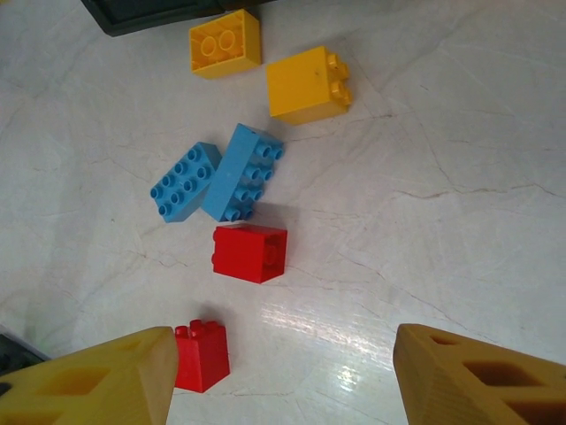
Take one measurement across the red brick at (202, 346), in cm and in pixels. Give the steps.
Physical size ≈ 5.1 cm
Edges: (202, 320), (202, 392)
Size in pixels = 392 − 320 = 72 px
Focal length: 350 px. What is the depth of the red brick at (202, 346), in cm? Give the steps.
Depth = focal length × physical size / size in pixels = 350 × 5.1 / 72 = 24.8 cm
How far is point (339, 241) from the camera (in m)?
0.224
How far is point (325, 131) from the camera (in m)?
0.226
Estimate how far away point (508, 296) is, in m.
0.180
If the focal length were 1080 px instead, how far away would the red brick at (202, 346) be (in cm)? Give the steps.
Depth = focal length × physical size / size in pixels = 1080 × 5.1 / 72 = 76.5 cm
